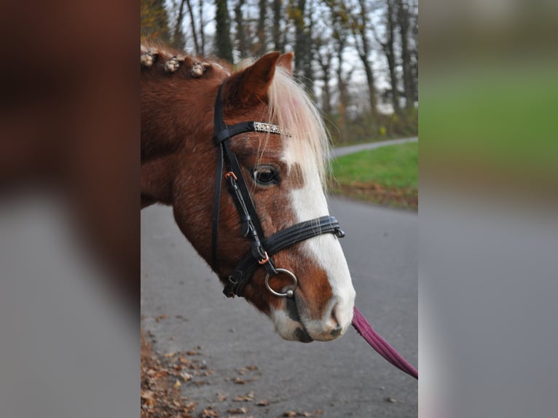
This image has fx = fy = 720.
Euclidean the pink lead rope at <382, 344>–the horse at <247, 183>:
0.4 m
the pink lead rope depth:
1.4 m
